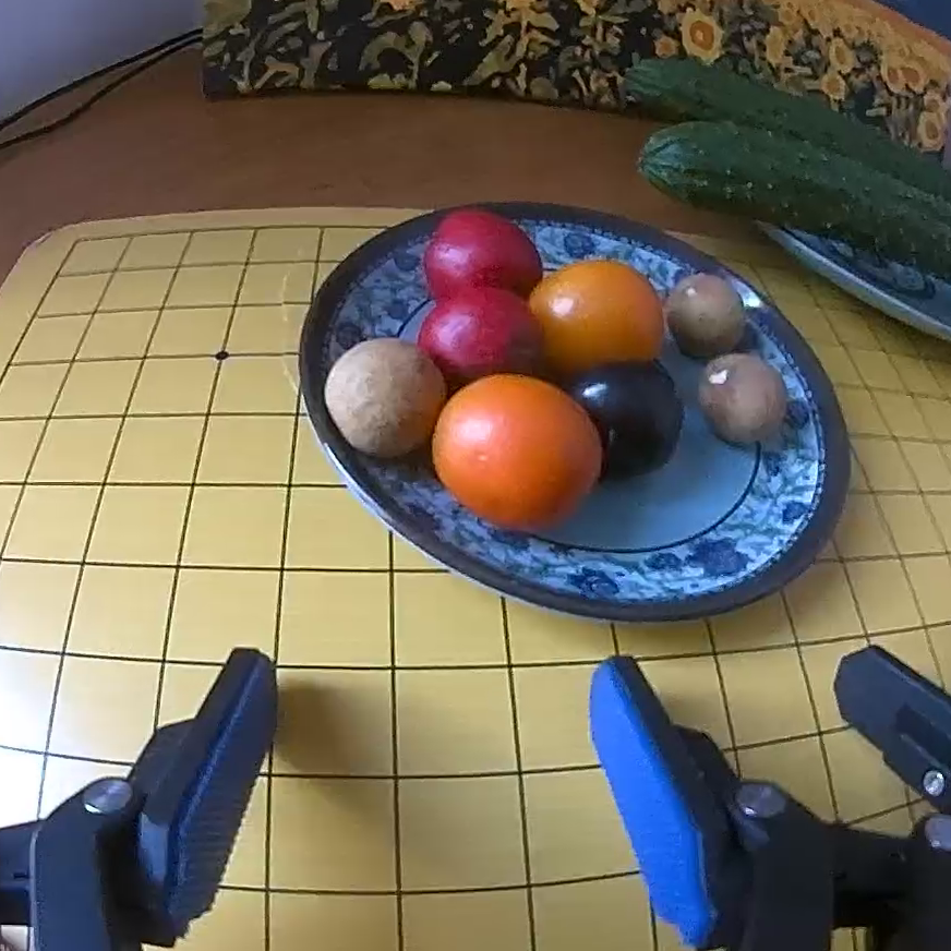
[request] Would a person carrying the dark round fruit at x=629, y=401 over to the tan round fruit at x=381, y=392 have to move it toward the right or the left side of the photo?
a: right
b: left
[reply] b: left
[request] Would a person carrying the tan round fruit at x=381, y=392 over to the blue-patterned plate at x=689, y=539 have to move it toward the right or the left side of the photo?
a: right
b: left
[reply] a: right
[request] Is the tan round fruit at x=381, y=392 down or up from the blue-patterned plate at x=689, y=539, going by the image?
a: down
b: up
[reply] b: up
